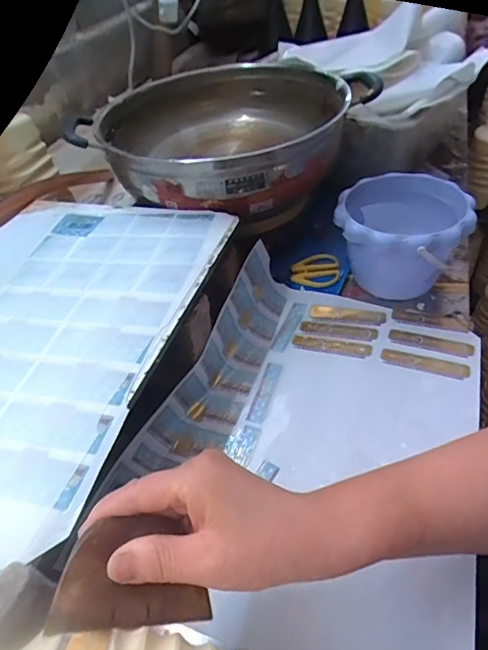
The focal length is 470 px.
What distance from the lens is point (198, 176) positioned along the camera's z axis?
1.672ft

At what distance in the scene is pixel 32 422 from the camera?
1.194ft

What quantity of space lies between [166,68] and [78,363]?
0.970m

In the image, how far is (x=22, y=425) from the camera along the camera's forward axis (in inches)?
14.33

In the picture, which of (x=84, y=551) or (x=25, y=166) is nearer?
(x=84, y=551)

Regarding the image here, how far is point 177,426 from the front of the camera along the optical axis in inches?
19.09

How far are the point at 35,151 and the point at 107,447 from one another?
487 millimetres

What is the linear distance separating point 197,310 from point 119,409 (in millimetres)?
133

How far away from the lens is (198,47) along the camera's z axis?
1.402m

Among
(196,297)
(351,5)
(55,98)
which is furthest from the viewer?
(55,98)

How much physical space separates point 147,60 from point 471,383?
40.68 inches

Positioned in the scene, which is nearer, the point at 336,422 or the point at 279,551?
the point at 279,551

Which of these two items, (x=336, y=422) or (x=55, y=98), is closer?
(x=336, y=422)

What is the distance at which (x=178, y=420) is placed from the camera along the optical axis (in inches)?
19.17

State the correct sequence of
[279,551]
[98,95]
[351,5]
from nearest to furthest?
[279,551]
[351,5]
[98,95]

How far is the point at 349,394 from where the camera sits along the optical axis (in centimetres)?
51.3

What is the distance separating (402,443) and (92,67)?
1106 millimetres

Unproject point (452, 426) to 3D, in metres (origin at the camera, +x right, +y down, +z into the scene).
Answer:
(0.208, 0.101, 0.467)

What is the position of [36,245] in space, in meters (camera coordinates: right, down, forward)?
(-0.244, -0.094, 0.552)

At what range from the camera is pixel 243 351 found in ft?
1.827

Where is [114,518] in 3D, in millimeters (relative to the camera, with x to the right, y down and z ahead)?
(-74, 110, 267)

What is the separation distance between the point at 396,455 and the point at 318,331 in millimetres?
179

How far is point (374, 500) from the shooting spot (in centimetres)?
29.1
